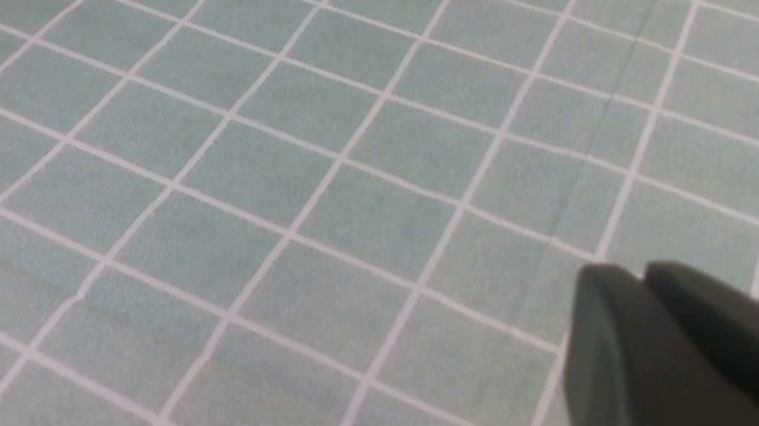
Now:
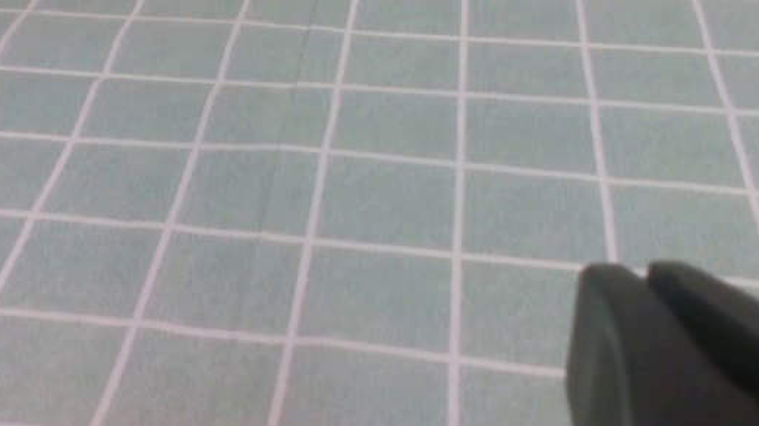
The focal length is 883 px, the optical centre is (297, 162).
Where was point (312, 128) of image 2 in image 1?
[622, 146]
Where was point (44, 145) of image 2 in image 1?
[359, 94]
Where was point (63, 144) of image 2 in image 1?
[376, 97]
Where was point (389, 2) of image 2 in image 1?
[726, 32]
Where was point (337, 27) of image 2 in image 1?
[666, 45]
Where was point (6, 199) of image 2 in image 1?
[319, 137]
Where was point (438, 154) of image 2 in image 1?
[750, 210]
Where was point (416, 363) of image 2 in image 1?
hidden
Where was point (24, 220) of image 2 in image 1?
[332, 160]
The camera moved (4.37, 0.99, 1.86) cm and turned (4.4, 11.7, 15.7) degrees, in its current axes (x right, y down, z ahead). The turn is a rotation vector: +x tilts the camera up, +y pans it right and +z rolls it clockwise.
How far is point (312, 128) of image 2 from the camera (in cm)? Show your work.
Same point in image 1: (622, 146)
Lens distortion: small
Without the rotation = (622, 146) rotated by (-4.4, -11.7, -15.7) degrees = (424, 153)
Shift in x = 424 - 312 = 112 px
Pixels from centre = 424 - 297 = 127 px
Depth = (focal length * move right - pixels from centre * move ahead) / shift = (883 * 4.37 - 127 * 1.86) / 112 = (3858.71 - 236.22) / 112 = 3622.49 / 112 = 32.3 cm
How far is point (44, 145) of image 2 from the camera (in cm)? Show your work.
Same point in image 1: (359, 94)
Lens distortion: small
Without the rotation = (359, 94) rotated by (-4.4, -11.7, -15.7) degrees = (169, 171)
Shift in x = 169 - 44 = 125 px
Pixels from centre = 169 - 297 = -128 px
Depth = (focal length * move right - pixels from centre * move ahead) / shift = (883 * 4.37 - (-128) * 1.86) / 125 = (3858.71 - (-238.08)) / 125 = 4096.79 / 125 = 32.8 cm
